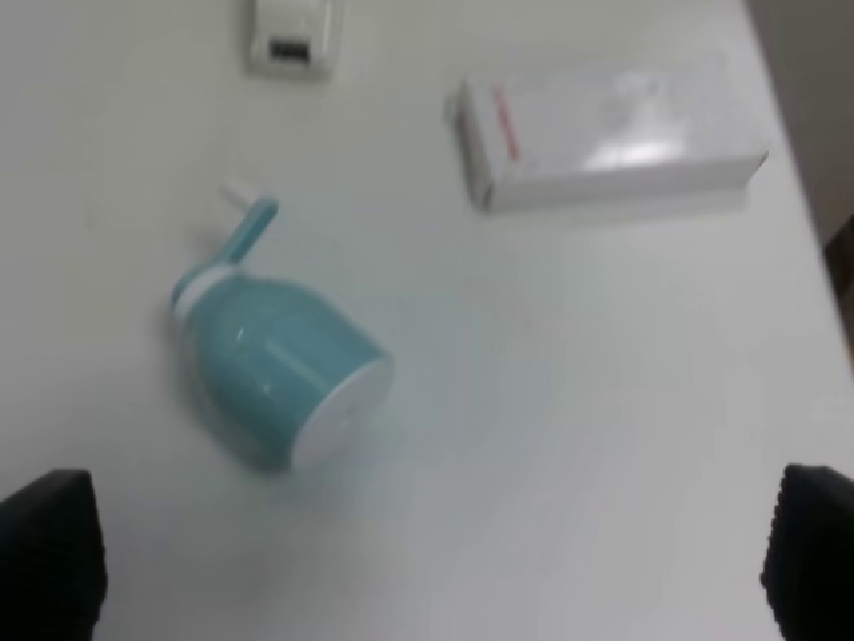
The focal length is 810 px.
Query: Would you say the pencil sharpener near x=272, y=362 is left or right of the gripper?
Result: Left
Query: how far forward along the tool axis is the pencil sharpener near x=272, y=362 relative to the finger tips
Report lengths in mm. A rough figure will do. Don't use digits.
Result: One hundred seventy-one millimetres
